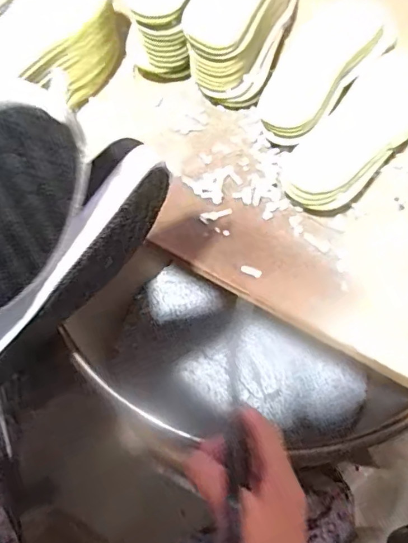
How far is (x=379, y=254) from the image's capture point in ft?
1.471

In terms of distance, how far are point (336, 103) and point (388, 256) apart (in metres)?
0.185

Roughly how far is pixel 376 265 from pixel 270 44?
0.991 ft

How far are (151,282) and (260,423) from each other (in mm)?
696

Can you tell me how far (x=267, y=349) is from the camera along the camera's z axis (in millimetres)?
885

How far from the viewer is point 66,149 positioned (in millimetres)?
235

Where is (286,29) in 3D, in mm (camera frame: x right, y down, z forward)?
(106, -302, 575)

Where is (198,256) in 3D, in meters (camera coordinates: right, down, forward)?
(-0.004, -0.014, 0.455)

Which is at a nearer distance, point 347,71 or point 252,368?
point 347,71

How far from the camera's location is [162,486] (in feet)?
3.031

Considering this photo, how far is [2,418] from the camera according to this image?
1.718ft

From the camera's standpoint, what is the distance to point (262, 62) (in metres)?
0.545

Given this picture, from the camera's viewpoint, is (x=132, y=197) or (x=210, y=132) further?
(x=210, y=132)

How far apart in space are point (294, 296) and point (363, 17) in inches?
14.22

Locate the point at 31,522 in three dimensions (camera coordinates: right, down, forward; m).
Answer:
(-0.262, 0.382, 0.669)

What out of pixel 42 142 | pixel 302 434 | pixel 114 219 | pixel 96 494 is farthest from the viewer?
pixel 96 494

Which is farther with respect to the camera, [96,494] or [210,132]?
[96,494]

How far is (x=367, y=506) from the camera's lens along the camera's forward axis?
0.876 metres

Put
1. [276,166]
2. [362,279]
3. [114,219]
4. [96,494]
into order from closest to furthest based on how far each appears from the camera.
[114,219], [362,279], [276,166], [96,494]

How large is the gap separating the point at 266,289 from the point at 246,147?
0.178 metres

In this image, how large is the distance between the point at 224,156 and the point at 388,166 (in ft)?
0.609

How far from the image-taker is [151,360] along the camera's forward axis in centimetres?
86.0

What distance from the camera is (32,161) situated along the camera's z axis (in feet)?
0.747
